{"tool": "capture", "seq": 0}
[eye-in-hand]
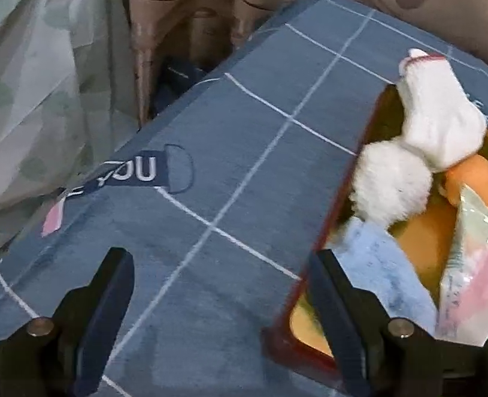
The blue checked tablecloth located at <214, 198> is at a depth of 269 millimeters.
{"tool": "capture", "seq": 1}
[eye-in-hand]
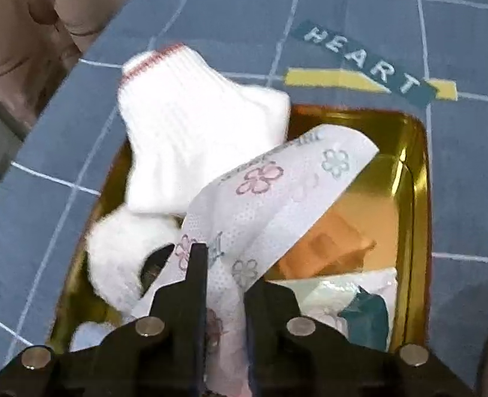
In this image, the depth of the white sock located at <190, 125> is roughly 183 millimeters.
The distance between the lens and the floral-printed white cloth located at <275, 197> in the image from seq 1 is 121 millimeters.
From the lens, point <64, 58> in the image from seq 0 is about 522 millimeters away.
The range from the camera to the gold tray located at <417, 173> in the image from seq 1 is 179 millimeters.
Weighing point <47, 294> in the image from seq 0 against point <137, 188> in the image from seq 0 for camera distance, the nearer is point <47, 294> in the image from seq 0.
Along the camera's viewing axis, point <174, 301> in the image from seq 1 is 92 millimeters out.
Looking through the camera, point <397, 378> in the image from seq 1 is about 65 millimeters away.
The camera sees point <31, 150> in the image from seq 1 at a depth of 284 millimeters.
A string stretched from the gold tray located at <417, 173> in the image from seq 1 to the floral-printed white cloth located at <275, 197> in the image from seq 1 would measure 101 millimeters.
